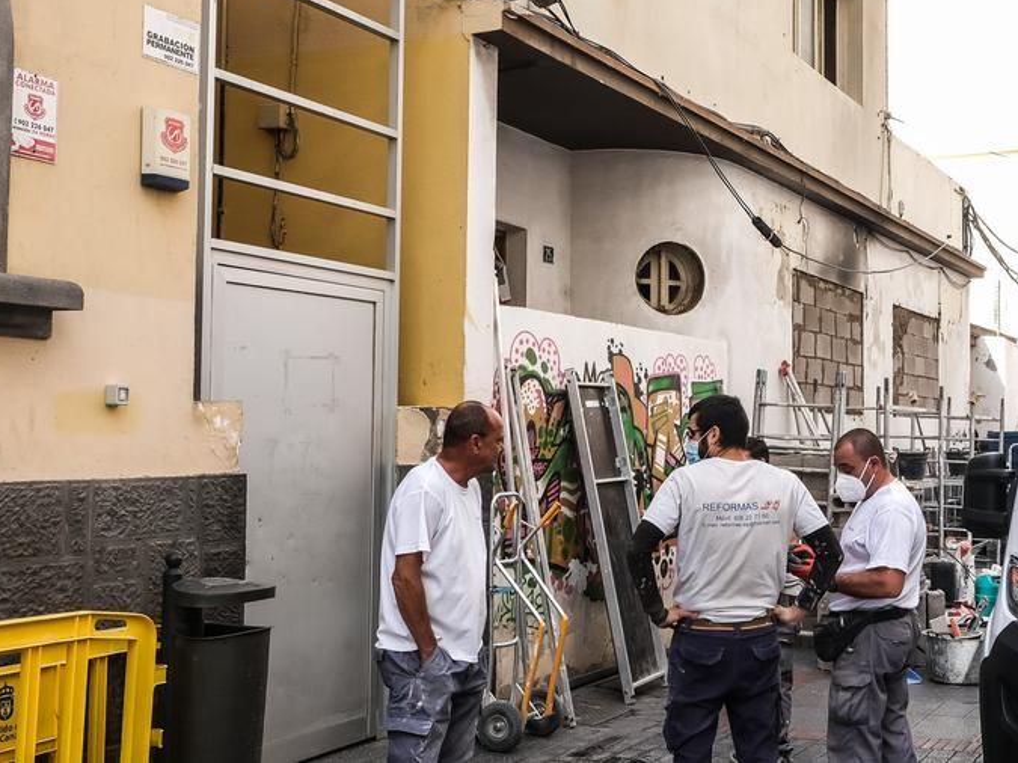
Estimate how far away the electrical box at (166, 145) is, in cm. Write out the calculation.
Edge pixels: (168, 110), (165, 191)
Actual span ≈ 34.1 cm
Span in the image = √((168 - 165)² + (191 - 110)²) = 81 px
Focal length ≈ 1370 px
Depth = focal length · actual span / span in the image = 1370 · 34.1 / 81 = 576.8 cm
